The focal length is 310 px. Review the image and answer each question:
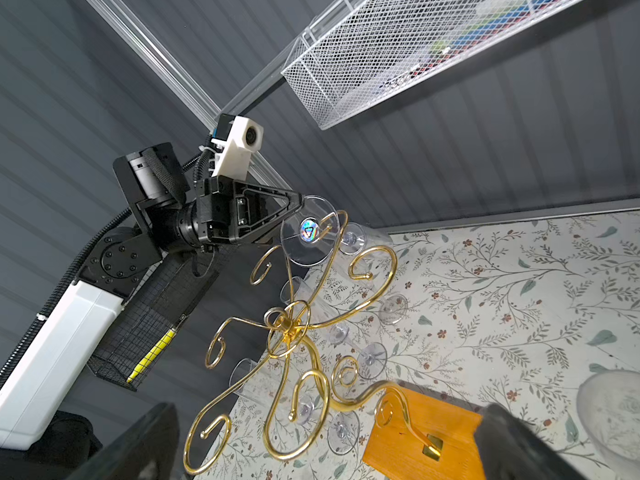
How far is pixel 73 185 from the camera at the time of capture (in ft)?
2.228

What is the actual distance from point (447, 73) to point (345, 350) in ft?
1.746

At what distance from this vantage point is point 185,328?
0.804 meters

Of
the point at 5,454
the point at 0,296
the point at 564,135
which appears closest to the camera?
the point at 5,454

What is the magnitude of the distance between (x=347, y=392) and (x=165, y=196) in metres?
0.466

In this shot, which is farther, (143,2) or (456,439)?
(143,2)

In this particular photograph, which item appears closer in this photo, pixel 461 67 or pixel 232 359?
pixel 461 67

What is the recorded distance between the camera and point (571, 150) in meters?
0.478

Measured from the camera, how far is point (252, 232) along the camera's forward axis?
336 millimetres

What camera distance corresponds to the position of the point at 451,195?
0.678 meters

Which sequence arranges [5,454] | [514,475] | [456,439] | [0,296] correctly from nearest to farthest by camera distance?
[514,475] → [5,454] → [456,439] → [0,296]

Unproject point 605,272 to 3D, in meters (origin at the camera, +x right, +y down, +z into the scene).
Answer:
(0.410, 0.044, 0.429)

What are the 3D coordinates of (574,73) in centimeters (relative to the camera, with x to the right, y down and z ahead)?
(34.1, -20.8, 40.5)

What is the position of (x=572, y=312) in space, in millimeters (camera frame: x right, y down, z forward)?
(360, 97, 427)

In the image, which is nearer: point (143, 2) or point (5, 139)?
point (5, 139)

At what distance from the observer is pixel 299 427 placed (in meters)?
0.623

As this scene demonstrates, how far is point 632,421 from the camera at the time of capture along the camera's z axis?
0.639ft

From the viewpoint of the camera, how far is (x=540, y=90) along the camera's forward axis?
17.30 inches

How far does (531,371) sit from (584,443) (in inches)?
3.53

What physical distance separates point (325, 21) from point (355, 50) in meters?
0.122

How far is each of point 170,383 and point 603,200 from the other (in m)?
0.981

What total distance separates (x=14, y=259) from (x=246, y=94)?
0.564 m

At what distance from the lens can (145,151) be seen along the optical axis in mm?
351
